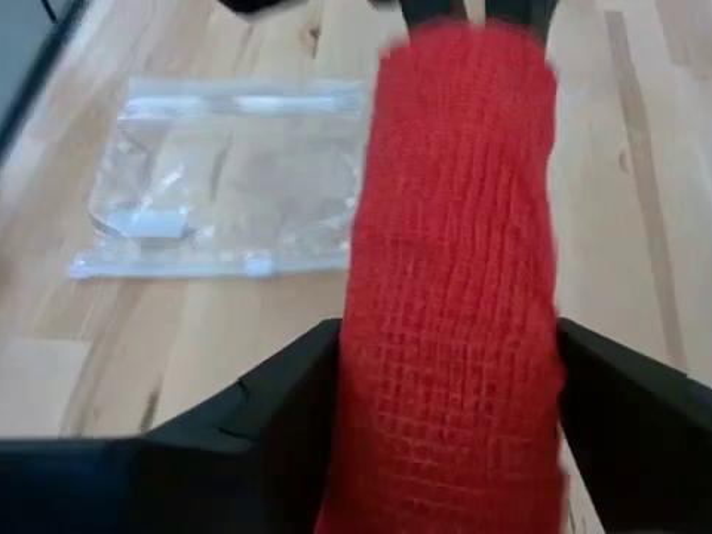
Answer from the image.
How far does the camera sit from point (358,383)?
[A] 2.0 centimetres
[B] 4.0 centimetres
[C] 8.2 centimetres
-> C
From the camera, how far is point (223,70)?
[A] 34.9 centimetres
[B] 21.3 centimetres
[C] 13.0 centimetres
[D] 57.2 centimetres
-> A
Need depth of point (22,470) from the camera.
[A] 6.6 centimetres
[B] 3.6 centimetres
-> B
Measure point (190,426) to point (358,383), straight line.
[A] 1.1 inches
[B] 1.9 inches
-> A
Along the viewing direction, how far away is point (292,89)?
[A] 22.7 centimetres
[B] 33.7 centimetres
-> B
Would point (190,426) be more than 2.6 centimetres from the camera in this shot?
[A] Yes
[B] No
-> A
